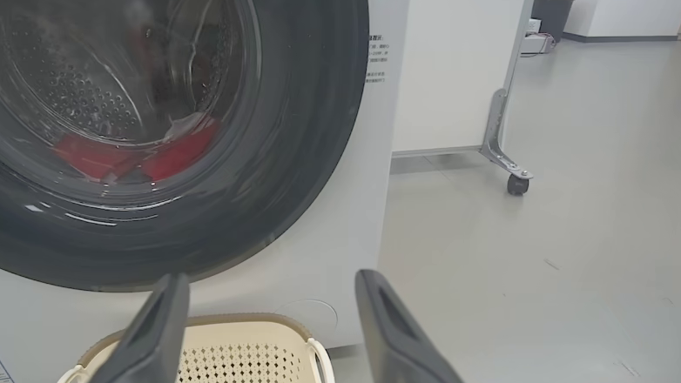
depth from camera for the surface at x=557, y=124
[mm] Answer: The surface at x=557, y=124 sits about 1813 mm away.
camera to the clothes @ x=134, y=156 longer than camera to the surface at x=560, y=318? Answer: nope
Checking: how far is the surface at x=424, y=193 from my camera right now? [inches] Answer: Roughly 48.7 in.
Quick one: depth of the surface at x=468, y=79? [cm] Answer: It's roughly 124.8 cm from the lens.
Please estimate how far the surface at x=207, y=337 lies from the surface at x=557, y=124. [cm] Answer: That's roughly 167.8 cm.
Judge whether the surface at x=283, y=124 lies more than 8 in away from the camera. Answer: yep
